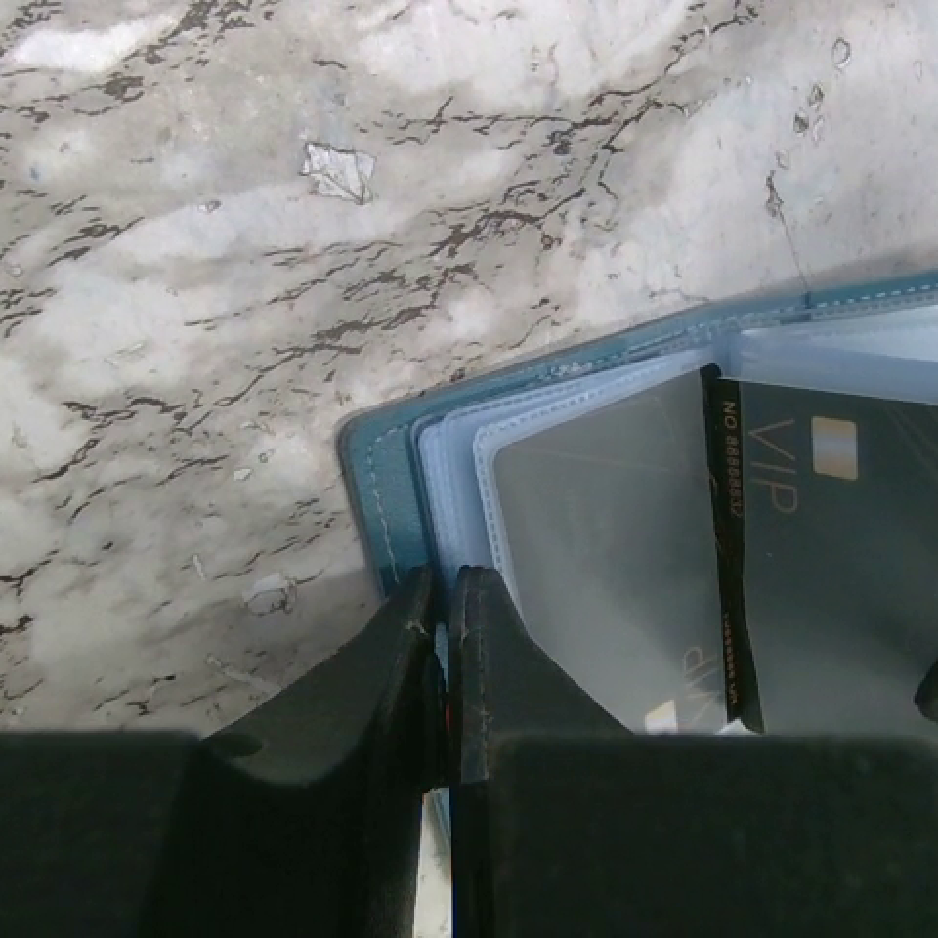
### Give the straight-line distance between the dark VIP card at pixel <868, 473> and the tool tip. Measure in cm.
About 7.6 centimetres from the dark VIP card at pixel <868, 473>.

